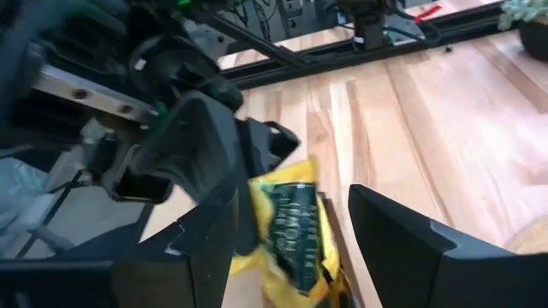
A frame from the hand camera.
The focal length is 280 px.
Measured from the fingertips, the tea sachet at (290,230) is 0.6 inches away.
